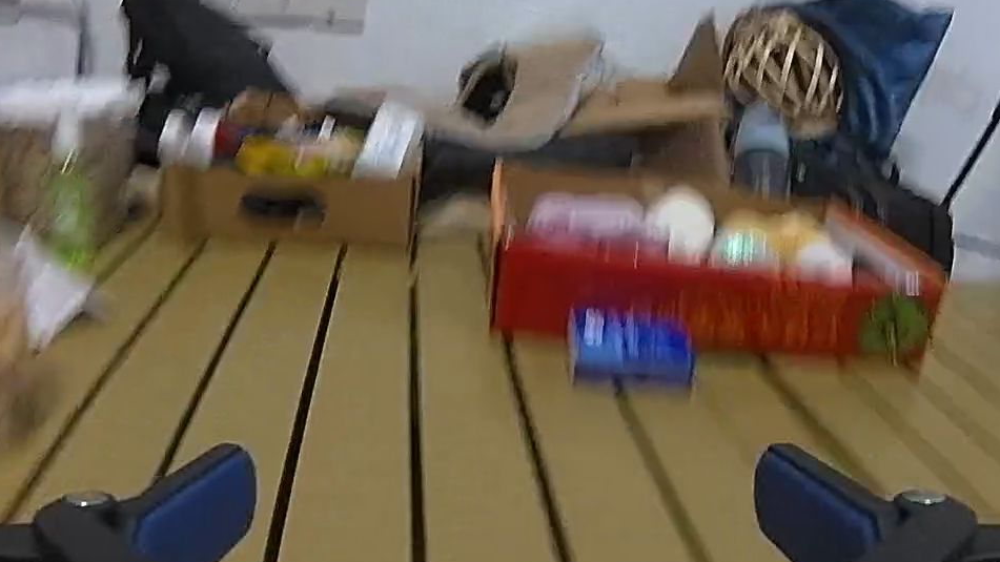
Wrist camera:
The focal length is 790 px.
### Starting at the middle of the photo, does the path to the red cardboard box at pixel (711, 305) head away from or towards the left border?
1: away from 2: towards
1

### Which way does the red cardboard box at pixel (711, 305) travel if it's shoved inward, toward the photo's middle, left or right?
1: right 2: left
2

